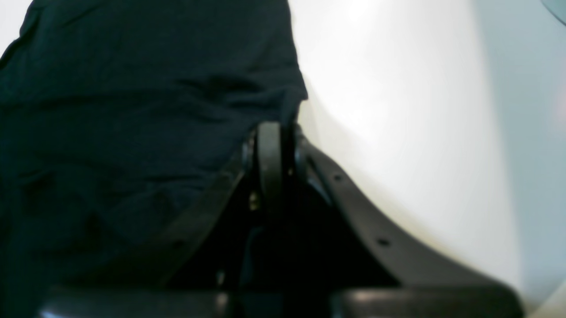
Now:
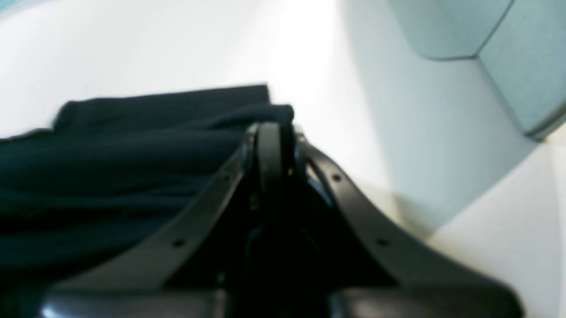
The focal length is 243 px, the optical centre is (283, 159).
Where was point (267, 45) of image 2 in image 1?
out of view
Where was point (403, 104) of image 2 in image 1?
[531, 78]
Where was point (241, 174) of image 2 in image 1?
on the gripper
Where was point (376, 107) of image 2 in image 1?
[488, 79]
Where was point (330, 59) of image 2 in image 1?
out of view
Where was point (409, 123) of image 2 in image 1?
[538, 112]
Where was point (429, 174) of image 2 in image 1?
[563, 200]
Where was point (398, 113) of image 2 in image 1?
[522, 93]
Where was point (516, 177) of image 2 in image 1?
out of view
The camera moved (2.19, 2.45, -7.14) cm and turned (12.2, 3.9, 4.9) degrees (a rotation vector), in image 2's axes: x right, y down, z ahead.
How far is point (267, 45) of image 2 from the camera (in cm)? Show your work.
In image 1: out of view, so can't triangulate
Estimated depth ≈ 27.9 cm
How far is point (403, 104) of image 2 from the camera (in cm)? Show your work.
In image 1: (531, 78)
Lens distortion: small
Corrected for the turn = (531, 78) rotated by (-12.2, -3.9, -4.9) degrees = (483, 118)
Shift in x = 483 − 403 = 80 px
Pixels from centre = 483 − 283 = 200 px
Depth = (focal length × move right − pixels from centre × move ahead) ÷ shift = (243 × 2.19 − 200 × (-7.14)) ÷ 80 = (532.17 − (-1428)) ÷ 80 = 1960.17 ÷ 80 = 24.5 cm
